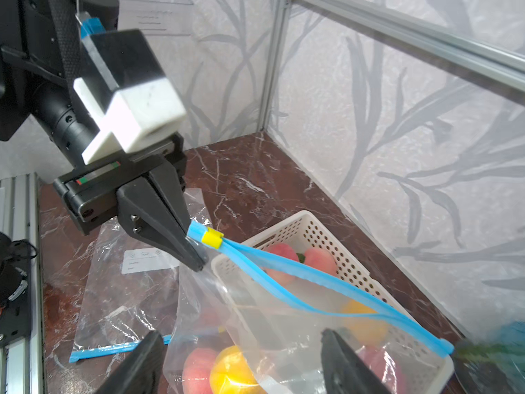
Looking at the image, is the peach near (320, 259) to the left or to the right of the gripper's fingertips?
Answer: right
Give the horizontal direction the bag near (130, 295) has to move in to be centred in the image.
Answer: right
